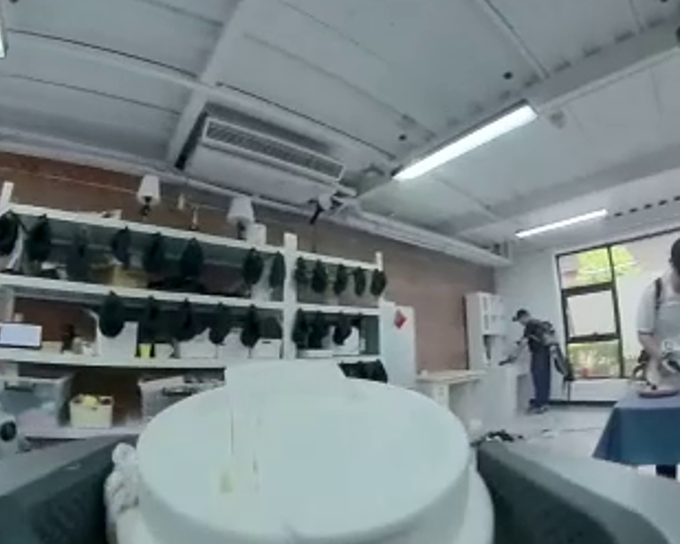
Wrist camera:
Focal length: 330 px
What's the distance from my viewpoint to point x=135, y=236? ~1.95 m
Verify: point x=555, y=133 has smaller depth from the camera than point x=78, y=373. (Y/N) N
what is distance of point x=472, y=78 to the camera ~2.18 m
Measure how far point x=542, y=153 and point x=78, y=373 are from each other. ~4.40 m
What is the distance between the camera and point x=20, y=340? ~1.59 m
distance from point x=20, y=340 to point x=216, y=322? ~1.33 m
